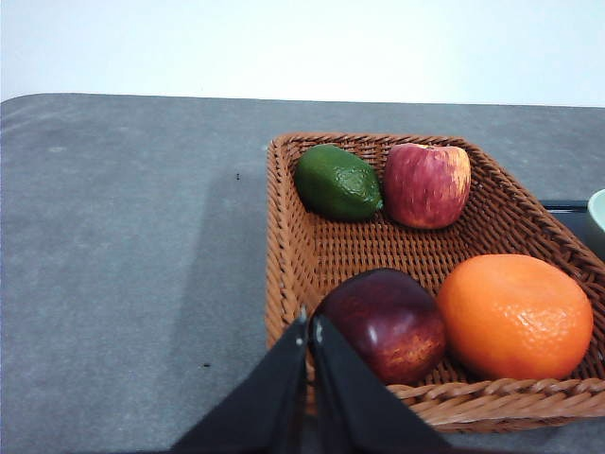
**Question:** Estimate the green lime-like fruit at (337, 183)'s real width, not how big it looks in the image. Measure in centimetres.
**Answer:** around 8.1 cm

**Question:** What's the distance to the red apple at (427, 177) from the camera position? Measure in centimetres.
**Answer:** around 33.2 cm

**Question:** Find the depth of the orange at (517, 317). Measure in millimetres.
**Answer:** around 208 mm

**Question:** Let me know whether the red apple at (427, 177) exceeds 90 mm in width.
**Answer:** no

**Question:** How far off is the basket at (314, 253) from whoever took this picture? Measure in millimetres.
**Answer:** around 335 mm

